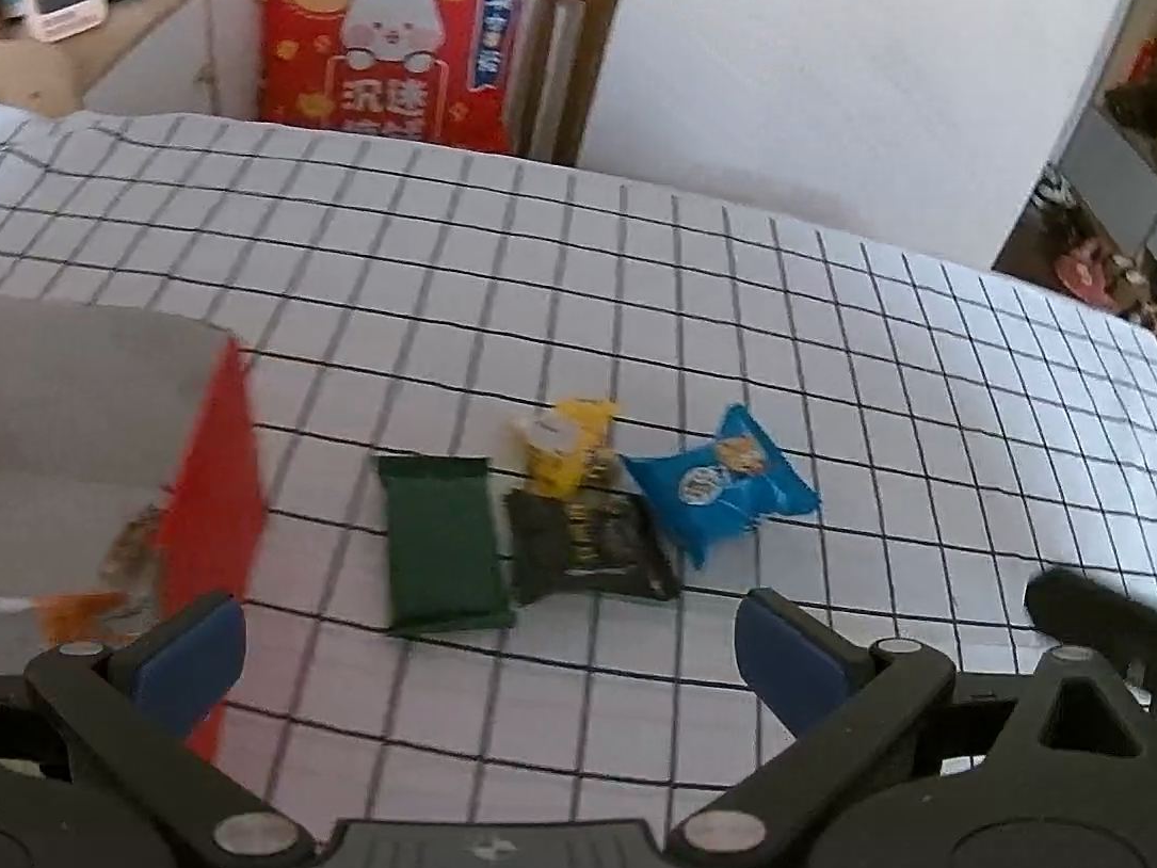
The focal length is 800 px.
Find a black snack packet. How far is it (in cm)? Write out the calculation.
Position in the image: (592, 542)
Edge pixels: (513, 547), (658, 543)
Size in the image = √((658 - 513)² + (547 - 543)²) = 145 px
Actual size ≈ 6.3 cm
Depth = focal length × actual size / size in the image = 800 × 6.3 / 145 = 34.8 cm
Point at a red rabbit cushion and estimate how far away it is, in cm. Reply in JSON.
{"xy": [390, 31], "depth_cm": 92.0}
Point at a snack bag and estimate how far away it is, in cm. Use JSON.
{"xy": [710, 494], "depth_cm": 34.0}
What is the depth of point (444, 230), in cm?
49.6
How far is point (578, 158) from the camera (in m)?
1.116
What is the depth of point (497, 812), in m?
0.272
